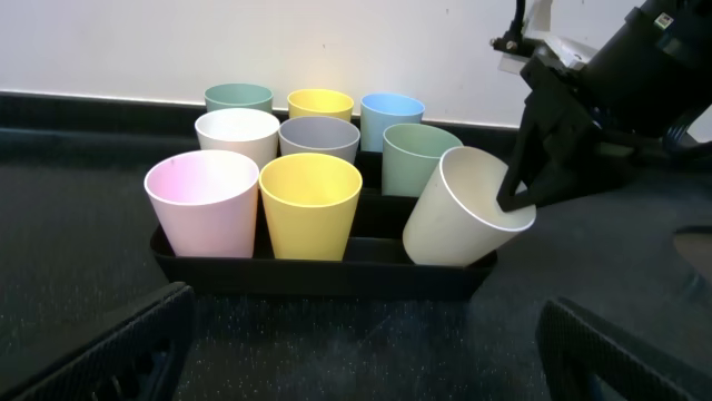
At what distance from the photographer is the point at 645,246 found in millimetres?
389

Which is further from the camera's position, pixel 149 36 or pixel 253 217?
pixel 149 36

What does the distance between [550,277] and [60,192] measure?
49.6cm

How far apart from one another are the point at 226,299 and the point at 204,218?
7.9cm

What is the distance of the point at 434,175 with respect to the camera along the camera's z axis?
0.865 ft

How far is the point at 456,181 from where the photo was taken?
0.285 metres

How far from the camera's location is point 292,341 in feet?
0.825

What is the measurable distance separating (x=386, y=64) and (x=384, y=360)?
1.156 feet

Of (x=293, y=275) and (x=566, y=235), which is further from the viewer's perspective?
(x=566, y=235)

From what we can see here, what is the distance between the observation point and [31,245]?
307 mm

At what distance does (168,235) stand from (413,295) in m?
0.187

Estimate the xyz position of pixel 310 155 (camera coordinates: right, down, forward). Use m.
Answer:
(-0.029, -0.036, 0.284)

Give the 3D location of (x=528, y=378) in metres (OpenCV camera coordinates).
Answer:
(0.124, 0.121, 0.245)

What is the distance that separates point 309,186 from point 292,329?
11.0 centimetres

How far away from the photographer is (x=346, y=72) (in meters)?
0.459

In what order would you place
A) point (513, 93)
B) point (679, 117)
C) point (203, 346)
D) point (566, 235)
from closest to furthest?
point (679, 117) → point (203, 346) → point (566, 235) → point (513, 93)

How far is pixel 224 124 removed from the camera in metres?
0.356

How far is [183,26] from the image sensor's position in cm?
42.3

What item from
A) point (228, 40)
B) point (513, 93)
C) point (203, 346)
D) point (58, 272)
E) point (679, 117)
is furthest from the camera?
point (513, 93)

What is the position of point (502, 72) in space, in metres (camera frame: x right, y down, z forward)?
(0.202, -0.168, 0.469)

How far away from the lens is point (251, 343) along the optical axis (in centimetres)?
24.7

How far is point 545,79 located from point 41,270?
1.285 ft

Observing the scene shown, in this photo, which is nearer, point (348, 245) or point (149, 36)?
point (348, 245)
